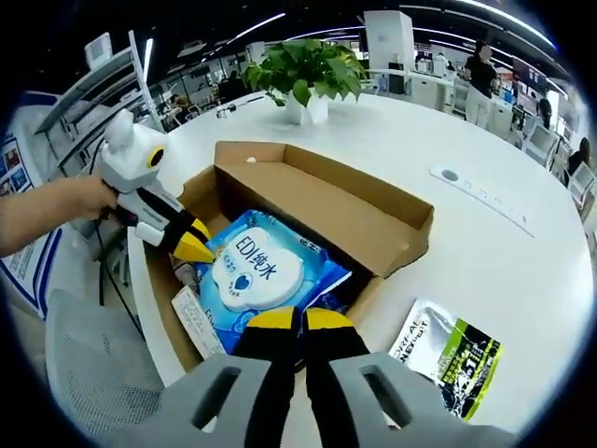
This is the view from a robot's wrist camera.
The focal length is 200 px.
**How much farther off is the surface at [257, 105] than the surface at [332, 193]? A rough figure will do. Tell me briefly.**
Estimated 68 cm.

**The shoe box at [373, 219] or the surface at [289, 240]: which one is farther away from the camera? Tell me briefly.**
Probably the shoe box at [373, 219].

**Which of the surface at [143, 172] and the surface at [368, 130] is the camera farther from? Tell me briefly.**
The farther one is the surface at [368, 130].

